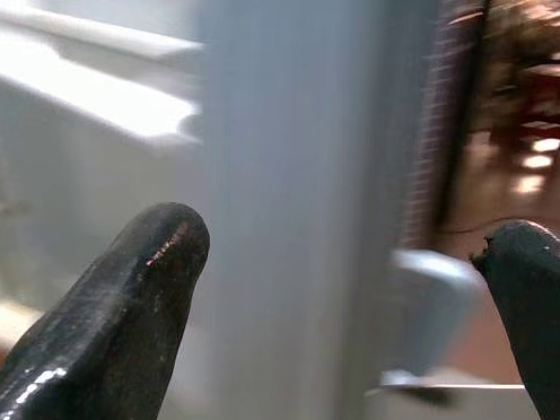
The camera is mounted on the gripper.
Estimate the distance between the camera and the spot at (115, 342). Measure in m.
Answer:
0.062
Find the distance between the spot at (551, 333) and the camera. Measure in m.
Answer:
0.072
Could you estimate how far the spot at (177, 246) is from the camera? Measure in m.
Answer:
0.084
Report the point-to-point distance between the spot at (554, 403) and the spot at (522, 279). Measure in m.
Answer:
0.021
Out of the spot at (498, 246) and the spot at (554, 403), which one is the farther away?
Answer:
spot at (498, 246)
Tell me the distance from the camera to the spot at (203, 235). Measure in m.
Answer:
0.095
